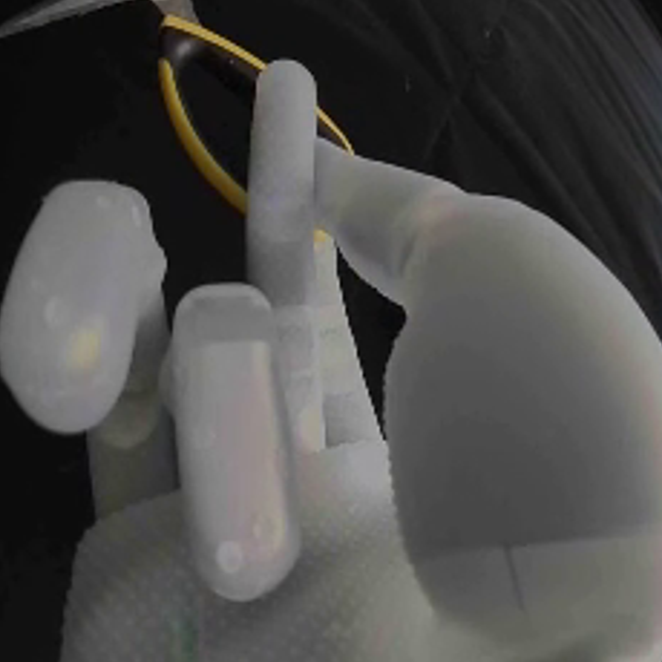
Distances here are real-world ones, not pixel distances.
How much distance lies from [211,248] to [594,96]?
1.186 metres

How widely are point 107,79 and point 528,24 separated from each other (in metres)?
1.046

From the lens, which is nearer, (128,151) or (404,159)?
(128,151)

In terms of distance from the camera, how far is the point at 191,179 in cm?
47.7

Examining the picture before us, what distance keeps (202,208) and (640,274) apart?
44.98 inches

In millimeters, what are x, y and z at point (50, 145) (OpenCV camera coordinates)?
(-366, -173, 403)

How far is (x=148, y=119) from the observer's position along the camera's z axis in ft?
1.507

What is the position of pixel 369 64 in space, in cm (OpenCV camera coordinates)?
(6.2, -38.0, 61.8)

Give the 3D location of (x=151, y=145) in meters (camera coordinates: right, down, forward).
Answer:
(-0.242, -0.186, 0.458)

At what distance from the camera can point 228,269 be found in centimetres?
48.7

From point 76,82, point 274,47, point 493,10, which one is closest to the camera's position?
point 76,82

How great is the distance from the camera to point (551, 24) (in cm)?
90.5

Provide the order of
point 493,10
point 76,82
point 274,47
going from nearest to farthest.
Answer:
point 76,82, point 274,47, point 493,10

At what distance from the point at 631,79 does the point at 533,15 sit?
2.168 ft

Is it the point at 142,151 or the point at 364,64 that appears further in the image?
the point at 364,64

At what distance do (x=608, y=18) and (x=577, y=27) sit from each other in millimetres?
418

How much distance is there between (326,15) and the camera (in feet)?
1.958

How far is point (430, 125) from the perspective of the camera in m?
0.652

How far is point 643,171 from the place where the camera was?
99.7cm

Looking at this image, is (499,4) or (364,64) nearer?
(364,64)

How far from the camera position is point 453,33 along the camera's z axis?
0.716m

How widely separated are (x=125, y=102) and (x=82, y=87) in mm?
66

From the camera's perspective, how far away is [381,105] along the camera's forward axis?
0.615 m
